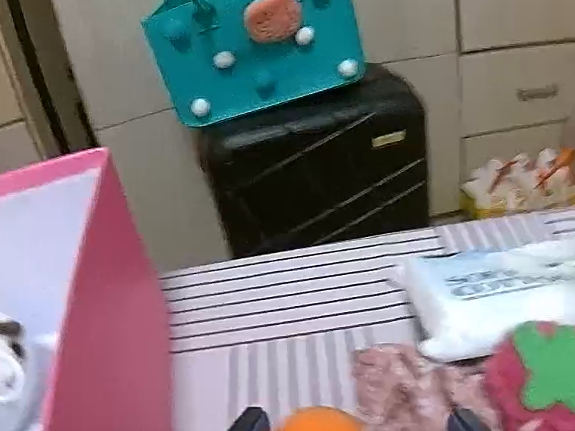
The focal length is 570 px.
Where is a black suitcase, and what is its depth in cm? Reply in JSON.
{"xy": [316, 155], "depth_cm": 83.8}
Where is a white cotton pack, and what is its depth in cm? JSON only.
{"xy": [543, 292], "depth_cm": 23.9}
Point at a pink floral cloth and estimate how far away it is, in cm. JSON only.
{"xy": [410, 420], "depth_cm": 20.7}
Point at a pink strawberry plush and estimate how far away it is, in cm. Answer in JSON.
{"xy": [570, 390], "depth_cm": 17.2}
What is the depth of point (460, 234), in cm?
35.3
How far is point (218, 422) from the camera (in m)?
0.261
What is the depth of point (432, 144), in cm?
114.1
